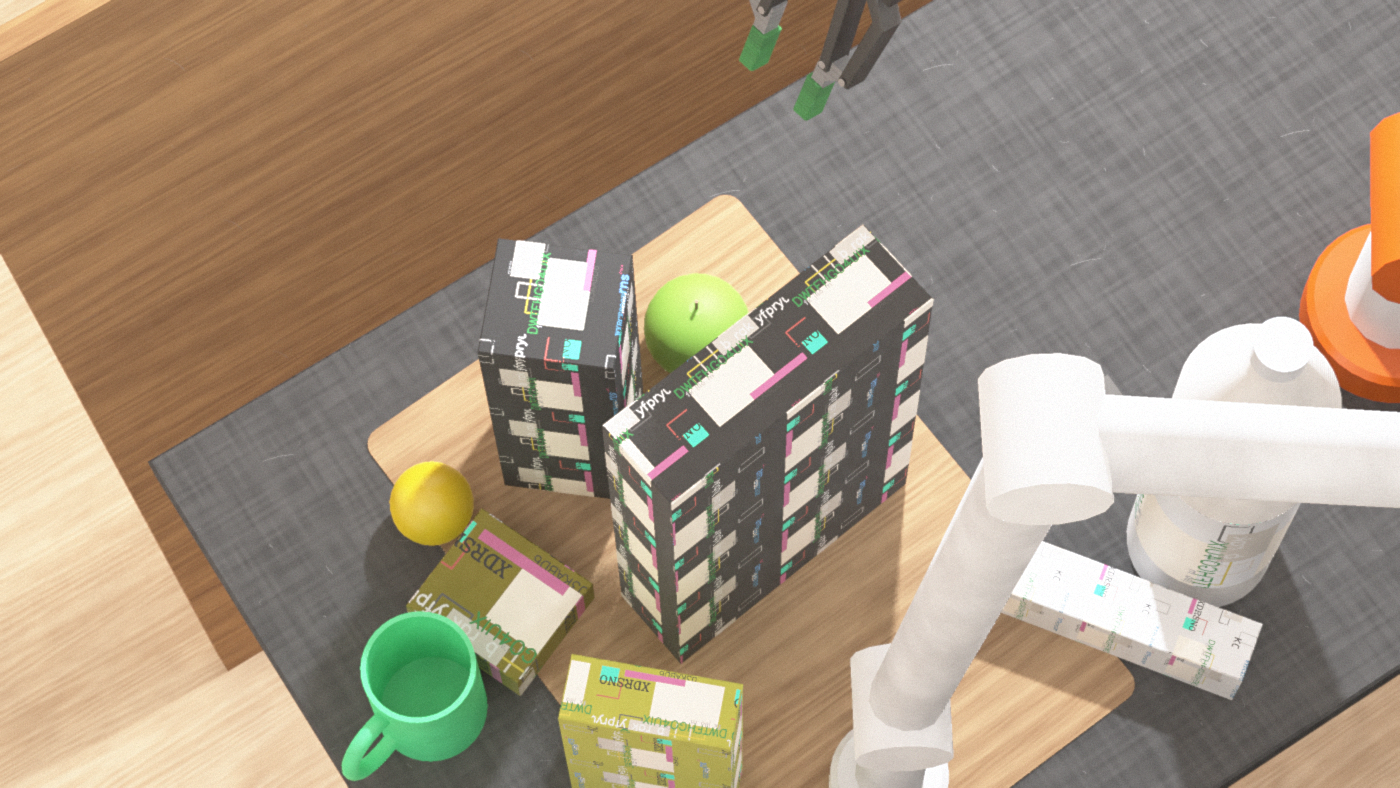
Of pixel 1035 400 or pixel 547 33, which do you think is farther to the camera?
pixel 547 33

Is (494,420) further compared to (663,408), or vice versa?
(494,420)

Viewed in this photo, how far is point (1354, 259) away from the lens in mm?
1913

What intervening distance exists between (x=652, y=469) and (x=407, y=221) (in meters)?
0.665

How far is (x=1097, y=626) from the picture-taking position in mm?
1821

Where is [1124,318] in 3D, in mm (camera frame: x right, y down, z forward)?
(264, -47, 1938)

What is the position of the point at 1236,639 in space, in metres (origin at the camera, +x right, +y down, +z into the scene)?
(0.313, 0.143, 1.816)

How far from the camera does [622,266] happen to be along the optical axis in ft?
5.632

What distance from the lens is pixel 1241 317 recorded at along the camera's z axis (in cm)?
193.7

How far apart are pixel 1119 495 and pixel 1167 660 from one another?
0.119 metres

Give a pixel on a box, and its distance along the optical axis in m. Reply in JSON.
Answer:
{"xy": [649, 727], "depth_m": 1.658}

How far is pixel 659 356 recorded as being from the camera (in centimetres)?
189.0

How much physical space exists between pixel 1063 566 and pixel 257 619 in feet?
1.586

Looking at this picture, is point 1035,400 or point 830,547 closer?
point 1035,400

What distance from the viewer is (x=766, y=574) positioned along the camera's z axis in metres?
1.833

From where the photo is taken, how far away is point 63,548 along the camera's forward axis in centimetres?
281.6

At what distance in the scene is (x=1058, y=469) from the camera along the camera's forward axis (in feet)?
4.126

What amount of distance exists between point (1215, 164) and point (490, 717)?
1.897 feet
